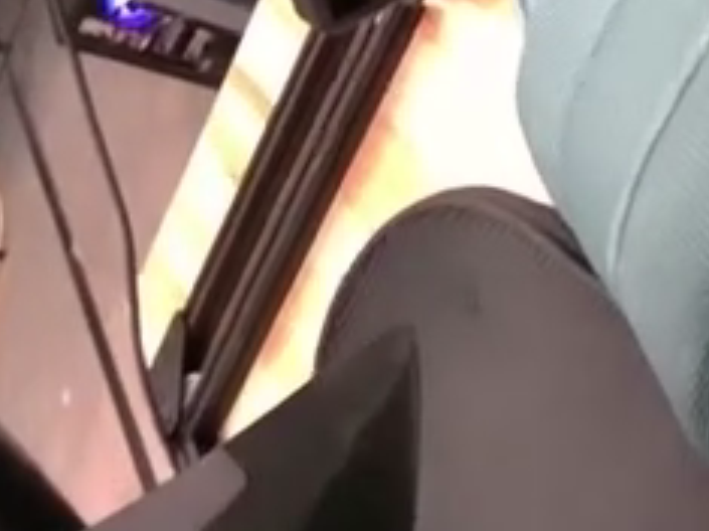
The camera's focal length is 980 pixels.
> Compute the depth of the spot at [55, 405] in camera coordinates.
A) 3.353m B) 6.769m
A
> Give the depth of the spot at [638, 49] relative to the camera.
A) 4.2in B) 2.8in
A
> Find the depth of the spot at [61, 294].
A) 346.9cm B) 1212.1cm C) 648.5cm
A
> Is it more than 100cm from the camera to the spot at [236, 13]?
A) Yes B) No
A
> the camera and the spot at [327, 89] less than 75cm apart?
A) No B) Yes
B
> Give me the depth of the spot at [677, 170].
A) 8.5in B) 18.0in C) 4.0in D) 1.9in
C
